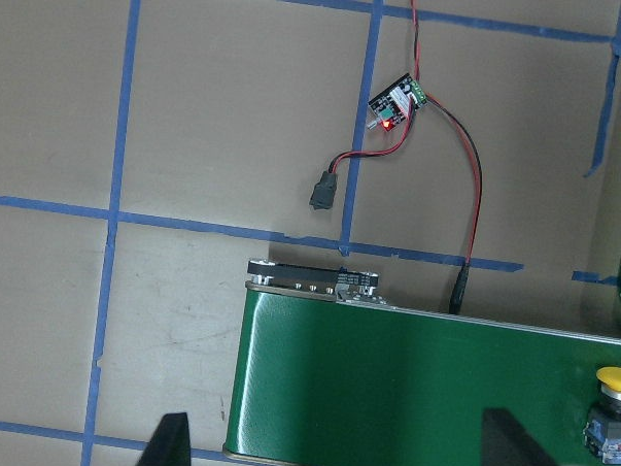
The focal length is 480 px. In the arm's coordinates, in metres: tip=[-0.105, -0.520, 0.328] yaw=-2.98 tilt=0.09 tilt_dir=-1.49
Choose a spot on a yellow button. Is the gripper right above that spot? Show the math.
Yellow button: pixel (608, 375)
Where the gripper would land: (309, 307)
Offset right in the image ~ 0.263 m
Offset up in the image ~ -0.065 m
Image right, in the arm's axes = (cos(yaw), sin(yaw)) = (cos(-2.98), sin(-2.98)) = (-0.987, -0.161)
Image up, in the arm's axes = (-sin(yaw), cos(yaw)) = (0.161, -0.987)
Move = offset right * image right + offset up * image up = 0.263 * (-0.987, -0.161) + (-0.065) * (0.161, -0.987) = (-0.270, 0.022) m
Target = tip + move = (-0.105, -0.520) + (-0.270, 0.022) = (-0.375, -0.498) m
Distance to move = sqrt((-0.270)**2 + 0.022**2) = 0.271 m
Lined up (within 0.02 m)? 0.271 >= 0.02, so no
